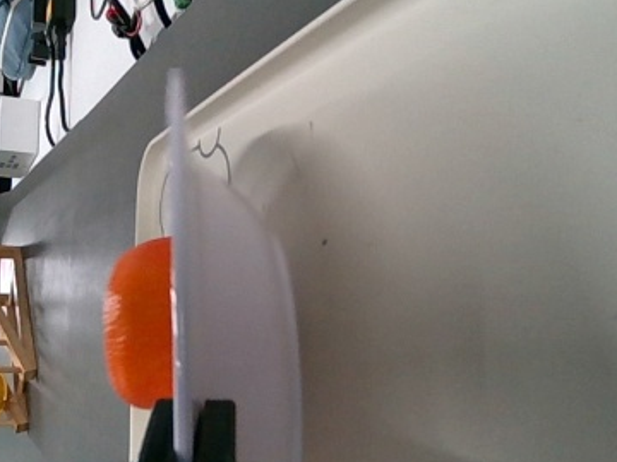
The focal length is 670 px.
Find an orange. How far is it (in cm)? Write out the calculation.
Location: (137, 315)
Endpoints: (136, 247), (139, 406)
Apparent size = √((139 − 136)² + (406 − 247)²) = 159 px
Actual size ≈ 5.4 cm
Depth = focal length × actual size / apparent size = 670 × 5.4 / 159 = 22.8 cm
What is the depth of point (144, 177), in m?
0.451
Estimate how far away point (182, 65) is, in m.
0.431
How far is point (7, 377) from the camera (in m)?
1.023
